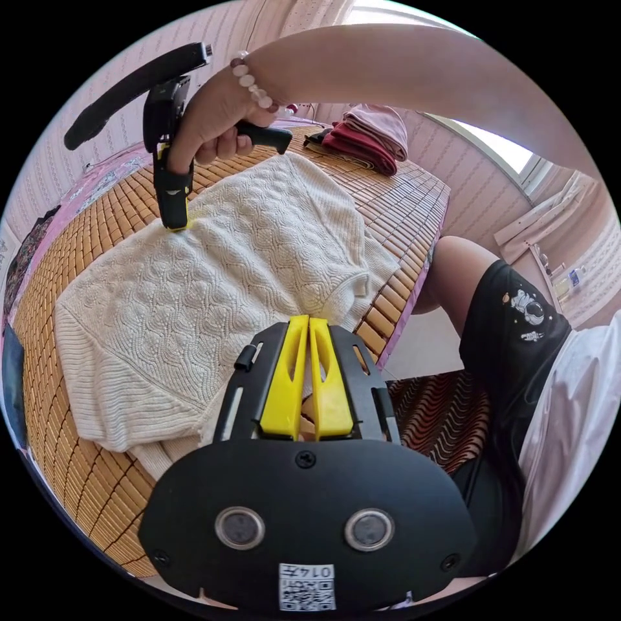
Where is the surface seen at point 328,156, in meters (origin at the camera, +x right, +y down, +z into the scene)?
(0.061, -0.577, 0.501)

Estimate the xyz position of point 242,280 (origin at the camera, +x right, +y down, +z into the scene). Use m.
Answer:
(-0.087, -0.046, 0.218)

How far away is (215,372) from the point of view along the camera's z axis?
169mm

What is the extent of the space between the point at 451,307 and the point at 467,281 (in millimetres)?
85

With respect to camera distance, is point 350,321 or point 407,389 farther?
point 407,389

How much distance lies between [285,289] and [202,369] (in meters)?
0.135

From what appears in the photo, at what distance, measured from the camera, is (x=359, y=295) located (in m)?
0.245

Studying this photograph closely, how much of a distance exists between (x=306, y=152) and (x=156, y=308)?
67.6cm

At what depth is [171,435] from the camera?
131mm

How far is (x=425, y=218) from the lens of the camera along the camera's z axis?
43.2 centimetres

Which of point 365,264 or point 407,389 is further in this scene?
point 407,389

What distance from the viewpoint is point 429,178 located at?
70.4 centimetres

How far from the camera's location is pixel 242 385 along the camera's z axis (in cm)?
7.4

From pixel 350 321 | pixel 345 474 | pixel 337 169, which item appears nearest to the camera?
pixel 345 474

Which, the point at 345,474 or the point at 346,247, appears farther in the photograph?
the point at 346,247

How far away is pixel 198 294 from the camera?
0.197 metres

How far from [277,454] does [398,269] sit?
33.1cm

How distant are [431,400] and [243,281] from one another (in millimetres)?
511

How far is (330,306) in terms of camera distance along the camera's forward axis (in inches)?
8.49

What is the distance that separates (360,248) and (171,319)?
0.941ft

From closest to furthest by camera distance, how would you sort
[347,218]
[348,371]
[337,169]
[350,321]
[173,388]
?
1. [348,371]
2. [173,388]
3. [350,321]
4. [347,218]
5. [337,169]

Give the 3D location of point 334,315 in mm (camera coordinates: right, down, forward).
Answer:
(27, -2, 216)

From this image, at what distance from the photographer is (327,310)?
0.215 metres
